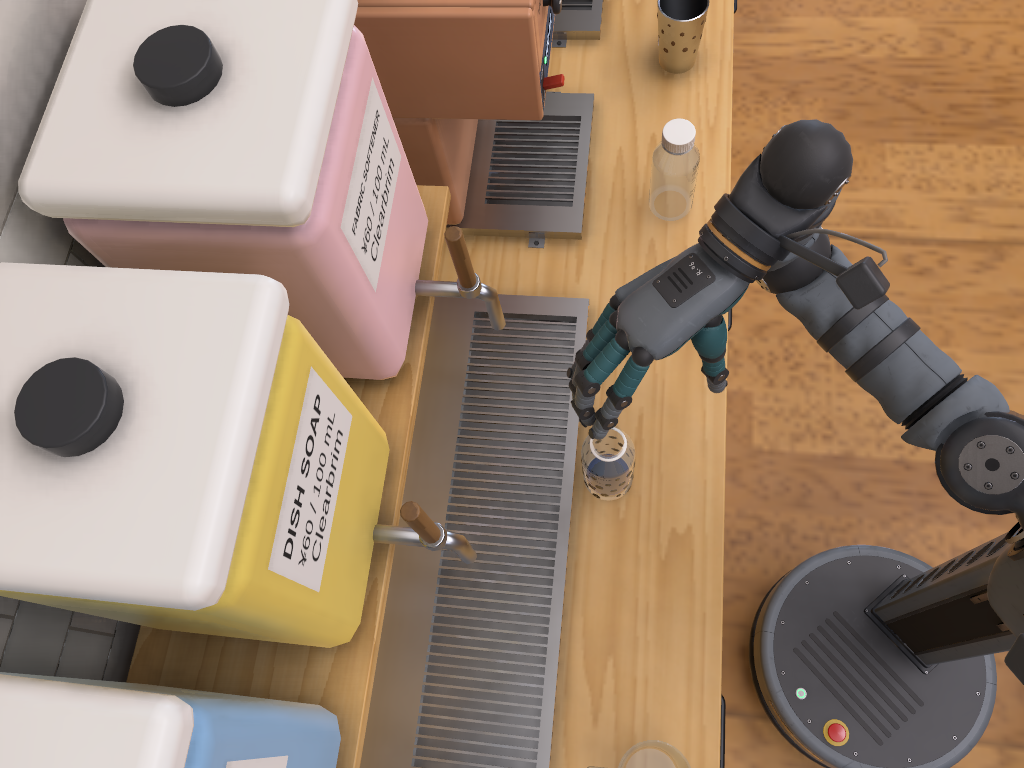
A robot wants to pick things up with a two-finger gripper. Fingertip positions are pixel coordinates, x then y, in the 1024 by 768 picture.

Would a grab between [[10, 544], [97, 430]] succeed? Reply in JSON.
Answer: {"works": false, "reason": "finger_hits_object"}

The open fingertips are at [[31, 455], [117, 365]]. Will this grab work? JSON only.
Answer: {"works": true}

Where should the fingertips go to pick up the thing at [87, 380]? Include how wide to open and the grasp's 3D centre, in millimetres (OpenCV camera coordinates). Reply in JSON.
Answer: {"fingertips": [[34, 464], [115, 357]], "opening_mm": 81, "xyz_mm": [-275, 16, 531]}

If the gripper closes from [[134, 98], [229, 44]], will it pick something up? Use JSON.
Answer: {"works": true}

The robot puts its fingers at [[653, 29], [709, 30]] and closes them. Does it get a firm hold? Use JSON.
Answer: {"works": true}

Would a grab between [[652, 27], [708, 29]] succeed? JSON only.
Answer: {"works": true}

